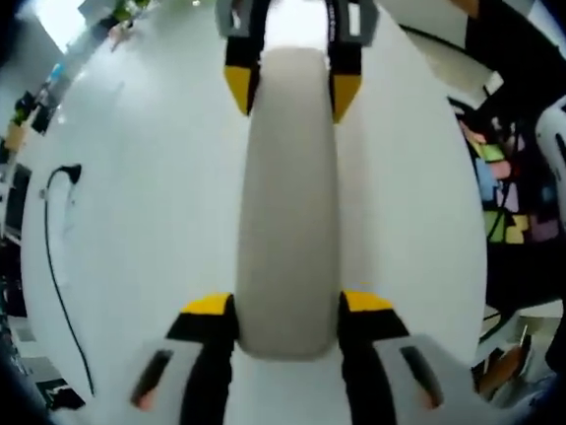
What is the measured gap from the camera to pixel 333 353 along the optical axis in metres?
0.14

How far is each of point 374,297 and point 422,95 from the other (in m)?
0.26

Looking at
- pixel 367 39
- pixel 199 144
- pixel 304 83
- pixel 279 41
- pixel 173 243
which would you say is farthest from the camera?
pixel 279 41

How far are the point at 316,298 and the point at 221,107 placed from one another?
0.21m

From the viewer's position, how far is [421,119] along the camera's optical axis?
0.18 meters

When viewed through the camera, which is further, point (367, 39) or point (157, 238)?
point (157, 238)

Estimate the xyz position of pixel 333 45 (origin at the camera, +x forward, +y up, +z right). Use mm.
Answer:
(96, 105, 32)

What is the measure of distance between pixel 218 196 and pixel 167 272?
90mm

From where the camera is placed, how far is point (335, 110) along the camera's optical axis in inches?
5.32

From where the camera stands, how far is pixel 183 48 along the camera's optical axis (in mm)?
256

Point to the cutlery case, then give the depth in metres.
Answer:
(289, 195), 0.105 metres

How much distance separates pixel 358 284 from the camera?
0.15 m

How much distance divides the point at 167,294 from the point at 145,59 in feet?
1.49

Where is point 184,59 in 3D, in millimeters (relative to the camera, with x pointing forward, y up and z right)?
(244, 252, -168)

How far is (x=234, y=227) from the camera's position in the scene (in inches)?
6.84

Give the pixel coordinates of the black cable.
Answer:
(51, 257)

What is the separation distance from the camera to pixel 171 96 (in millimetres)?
222

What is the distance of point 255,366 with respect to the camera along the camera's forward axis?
0.14 metres

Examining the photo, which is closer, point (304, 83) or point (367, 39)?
point (367, 39)

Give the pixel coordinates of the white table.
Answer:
(144, 215)
